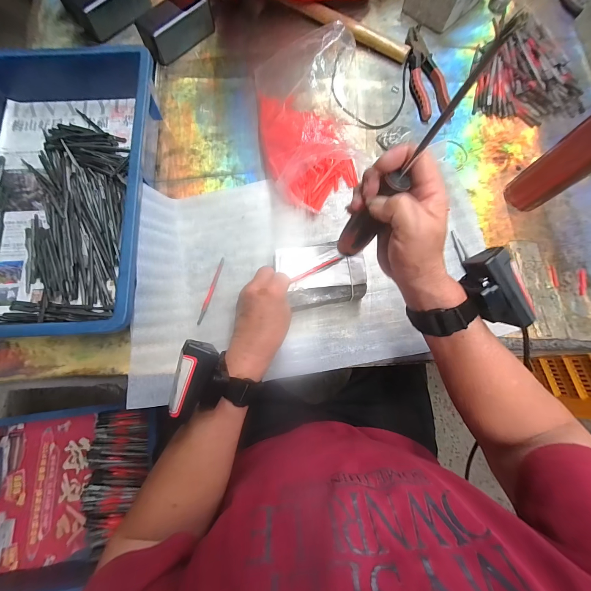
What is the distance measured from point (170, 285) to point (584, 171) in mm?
582

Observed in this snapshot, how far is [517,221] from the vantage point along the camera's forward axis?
0.439 meters

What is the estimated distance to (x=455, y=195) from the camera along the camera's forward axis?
43.1cm

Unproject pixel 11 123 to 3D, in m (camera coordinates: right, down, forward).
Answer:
(-0.471, -0.285, 0.453)

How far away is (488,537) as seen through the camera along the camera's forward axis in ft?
0.579

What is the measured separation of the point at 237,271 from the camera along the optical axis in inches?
16.29

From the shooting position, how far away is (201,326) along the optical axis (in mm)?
390

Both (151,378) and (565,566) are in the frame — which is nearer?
(565,566)

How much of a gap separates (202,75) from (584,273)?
28.09 inches

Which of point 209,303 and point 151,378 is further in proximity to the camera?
point 209,303

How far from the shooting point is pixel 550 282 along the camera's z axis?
0.410 metres

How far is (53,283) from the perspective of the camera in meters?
0.386

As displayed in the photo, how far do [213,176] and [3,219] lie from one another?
0.321 metres

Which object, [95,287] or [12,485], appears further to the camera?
[12,485]

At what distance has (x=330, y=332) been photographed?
38.4 cm

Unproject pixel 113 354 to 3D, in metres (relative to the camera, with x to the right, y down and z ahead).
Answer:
(-0.249, 0.081, 0.373)

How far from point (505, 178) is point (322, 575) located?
0.573m

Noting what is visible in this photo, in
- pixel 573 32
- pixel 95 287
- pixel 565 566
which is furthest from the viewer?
pixel 573 32

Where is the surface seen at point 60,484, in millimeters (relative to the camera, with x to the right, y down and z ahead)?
(-462, 371, 536)

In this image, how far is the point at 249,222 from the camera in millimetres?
429

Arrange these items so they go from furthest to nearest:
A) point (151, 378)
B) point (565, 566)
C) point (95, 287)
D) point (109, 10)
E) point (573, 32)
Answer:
1. point (573, 32)
2. point (109, 10)
3. point (95, 287)
4. point (151, 378)
5. point (565, 566)

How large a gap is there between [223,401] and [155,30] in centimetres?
60.9

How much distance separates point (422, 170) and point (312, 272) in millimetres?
182
